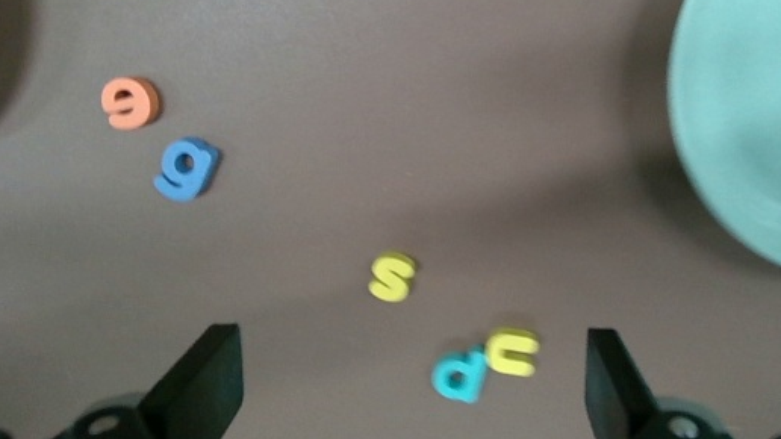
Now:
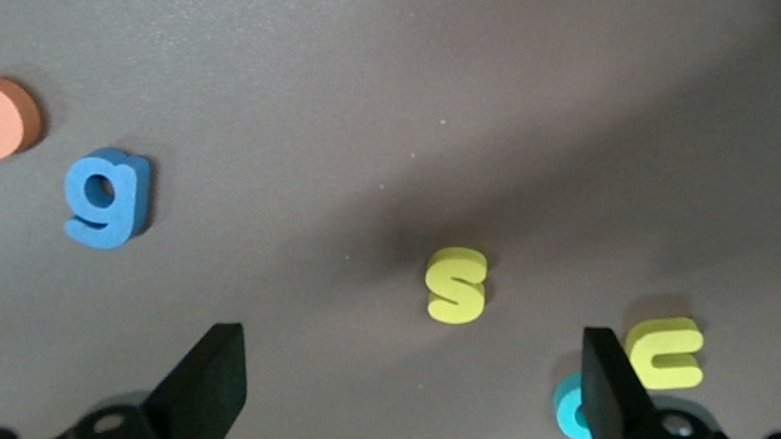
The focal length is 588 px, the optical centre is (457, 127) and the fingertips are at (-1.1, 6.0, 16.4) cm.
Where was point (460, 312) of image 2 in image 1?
[390, 294]
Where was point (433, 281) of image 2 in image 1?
[377, 270]
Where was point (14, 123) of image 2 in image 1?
[144, 108]
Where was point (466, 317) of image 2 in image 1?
[393, 298]
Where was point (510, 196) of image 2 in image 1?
[439, 228]
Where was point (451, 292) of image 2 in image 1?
[387, 280]
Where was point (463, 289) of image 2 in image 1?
[396, 280]
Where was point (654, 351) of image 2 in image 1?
[506, 347]
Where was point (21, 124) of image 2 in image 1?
[149, 110]
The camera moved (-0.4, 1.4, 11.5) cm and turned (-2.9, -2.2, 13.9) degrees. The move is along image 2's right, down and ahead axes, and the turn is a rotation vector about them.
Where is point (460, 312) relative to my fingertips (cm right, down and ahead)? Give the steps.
In image 1: (390, 294)
Lens distortion: small
Corrected for the turn = (390, 294) rotated by (2.9, 2.2, -13.9) degrees = (451, 270)
Shift in y = 270 - 312 = -42 px
Pixels from centre = 270 - 127 = 143 px
Depth = (focal length * move down - pixels from centre * move ahead) / shift = (588 * 1.4 - 143 * 11.5) / (-42) = (823.2 - 1644.5) / (-42) = -821.3 / (-42) = 19.6 cm
Right of the camera = (x - centre x) * depth / focal length = (460 - 457) * 19.6 / 588 = 0.1 cm
Down from the camera = (y - centre y) * depth / focal length = (312 - 127) * 19.6 / 588 = 6.2 cm
From the fingertips = (right, down, depth) - fingertips = (0.1, 6.2, 19.6) - (-1.1, 6.0, 16.4) = (1.2, 0.2, 3.2) cm
Is that point where the fingertips would close? no
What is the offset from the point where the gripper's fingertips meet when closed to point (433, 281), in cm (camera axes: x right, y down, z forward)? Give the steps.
In image 1: (377, 270)
Lens distortion: small
Corrected for the turn = (377, 270) rotated by (2.9, 2.2, -13.9) degrees = (433, 251)
Shift in y = 251 - 281 = -30 px
Pixels from centre = 251 - 127 = 124 px
Depth = (focal length * move down - pixels from centre * move ahead) / shift = (588 * 1.4 - 124 * 11.5) / (-30) = (823.2 - 1426) / (-30) = -602.8 / (-30) = 20.1 cm
Right of the camera = (x - centre x) * depth / focal length = (433 - 457) * 20.1 / 588 = -0.8 cm
Down from the camera = (y - centre y) * depth / focal length = (281 - 127) * 20.1 / 588 = 5.3 cm
From the fingertips = (right, down, depth) - fingertips = (-0.8, 5.3, 20.1) - (-1.1, 6.0, 16.4) = (0.3, -0.7, 3.7) cm
Is that point where the fingertips would close? no
